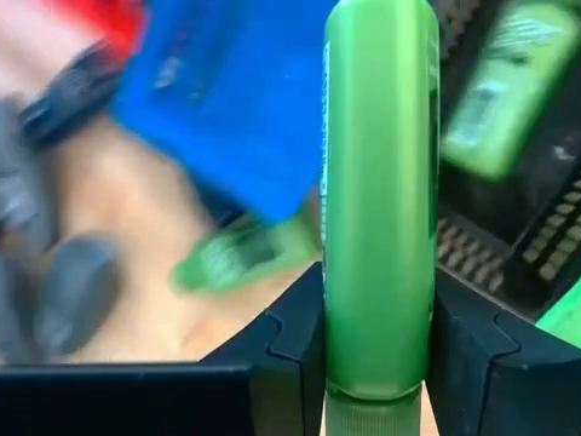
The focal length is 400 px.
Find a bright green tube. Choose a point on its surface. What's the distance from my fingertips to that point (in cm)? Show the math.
Where the fingertips would meet: at (377, 284), depth ~ 10.9 cm
Bright green tube: at (380, 181), depth ~ 8.3 cm
Forward = object depth - fingertip depth = 8.3 - 10.9 = -2.6 cm
Right of the fingertips ~ -0.2 cm
Down from the fingertips ~ -2.6 cm
Distance = sqrt(forward**2 + right**2 + down**2) = sqrt((-2.6)**2 + (-0.2)**2 + (-2.6)**2) = 3.7 cm
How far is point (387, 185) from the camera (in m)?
0.083
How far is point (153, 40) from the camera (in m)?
0.196
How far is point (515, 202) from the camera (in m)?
0.205
